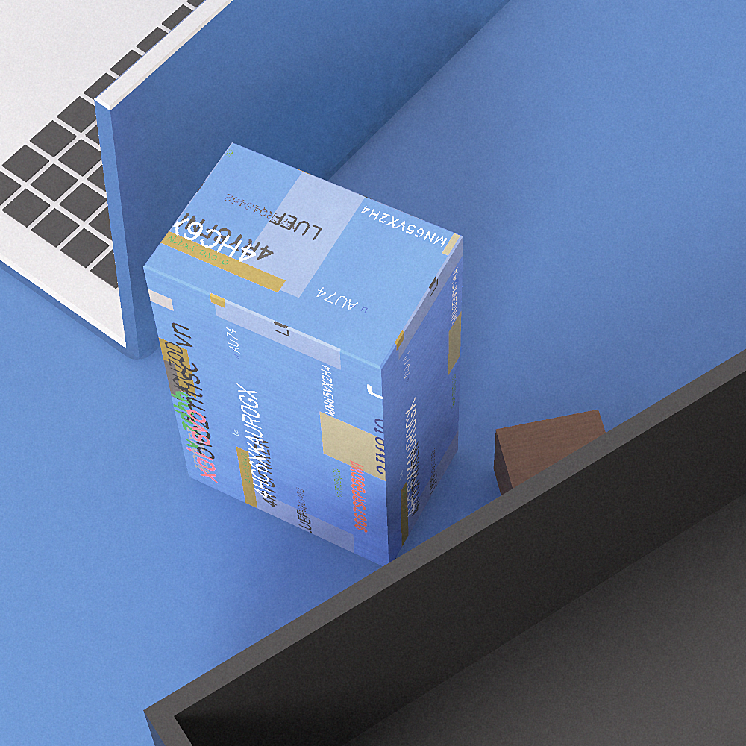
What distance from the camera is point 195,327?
721 mm

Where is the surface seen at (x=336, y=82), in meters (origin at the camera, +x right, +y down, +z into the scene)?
(-0.016, -0.130, 0.856)

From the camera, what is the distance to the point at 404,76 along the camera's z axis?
3.019 ft

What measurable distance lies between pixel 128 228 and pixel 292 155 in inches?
4.70

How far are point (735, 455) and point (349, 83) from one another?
24.5 cm

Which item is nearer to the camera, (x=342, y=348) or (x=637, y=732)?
(x=342, y=348)

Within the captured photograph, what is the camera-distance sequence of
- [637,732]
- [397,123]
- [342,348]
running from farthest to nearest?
[397,123], [637,732], [342,348]

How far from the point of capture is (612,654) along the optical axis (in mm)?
785

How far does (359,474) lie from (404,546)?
0.076 meters

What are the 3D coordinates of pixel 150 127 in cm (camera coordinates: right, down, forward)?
(-8.5, -9.4, 73.2)

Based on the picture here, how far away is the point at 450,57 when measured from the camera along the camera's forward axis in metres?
0.959

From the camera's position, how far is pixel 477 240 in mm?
902

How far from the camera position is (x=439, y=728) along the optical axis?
0.770 m

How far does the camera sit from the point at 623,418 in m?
0.848

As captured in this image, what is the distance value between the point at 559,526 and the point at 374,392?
93 millimetres

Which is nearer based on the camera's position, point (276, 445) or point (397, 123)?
point (276, 445)

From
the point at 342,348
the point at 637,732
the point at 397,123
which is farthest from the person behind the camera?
the point at 397,123

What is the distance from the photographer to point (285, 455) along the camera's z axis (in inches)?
30.37

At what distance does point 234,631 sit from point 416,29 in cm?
29.6

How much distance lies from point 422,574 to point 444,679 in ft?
0.360

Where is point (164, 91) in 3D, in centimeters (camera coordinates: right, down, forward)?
(-7.9, -10.6, 72.4)

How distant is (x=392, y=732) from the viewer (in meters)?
0.769
